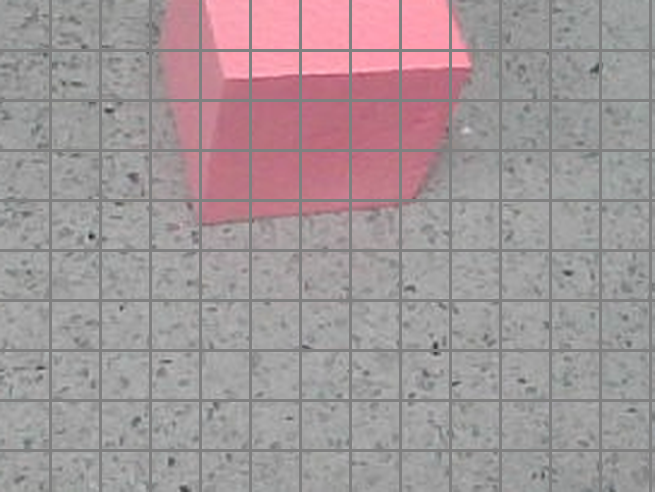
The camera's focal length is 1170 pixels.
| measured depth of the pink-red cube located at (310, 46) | 266 mm |
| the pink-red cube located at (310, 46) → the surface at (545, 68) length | 114 mm |
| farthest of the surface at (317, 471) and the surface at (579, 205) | the surface at (579, 205) |
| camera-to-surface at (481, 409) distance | 288 mm |
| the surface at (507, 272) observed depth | 312 mm |
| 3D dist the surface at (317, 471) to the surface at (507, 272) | 78 mm |
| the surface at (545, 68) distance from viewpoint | 356 mm |
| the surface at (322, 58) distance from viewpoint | 265 mm |
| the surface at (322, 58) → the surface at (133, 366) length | 84 mm |
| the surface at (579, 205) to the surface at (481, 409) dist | 73 mm |
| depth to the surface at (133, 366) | 277 mm |
